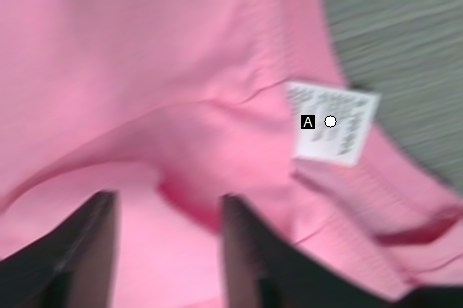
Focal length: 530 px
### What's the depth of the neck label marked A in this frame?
20 cm

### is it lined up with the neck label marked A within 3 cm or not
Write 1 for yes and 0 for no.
0

